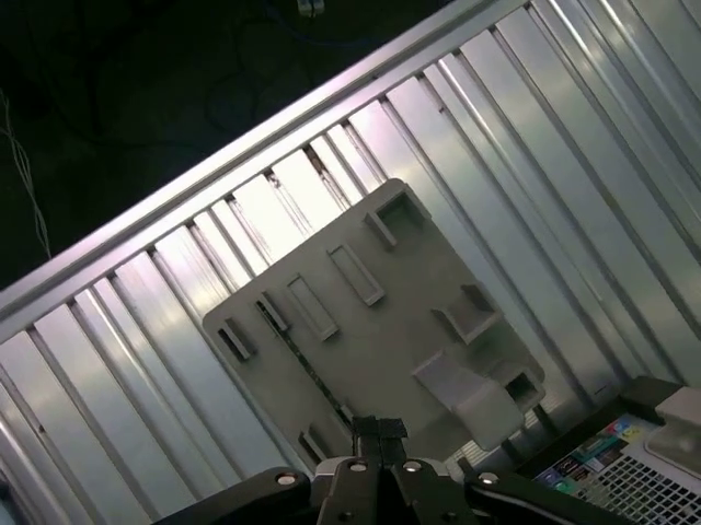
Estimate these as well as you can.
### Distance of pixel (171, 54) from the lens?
Roughly 1.181 m.

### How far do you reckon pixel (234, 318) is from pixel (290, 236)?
Roughly 0.083 m.

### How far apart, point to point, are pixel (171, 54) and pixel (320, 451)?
Roughly 1.208 m.

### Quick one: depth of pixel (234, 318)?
Roughly 0.358 m.

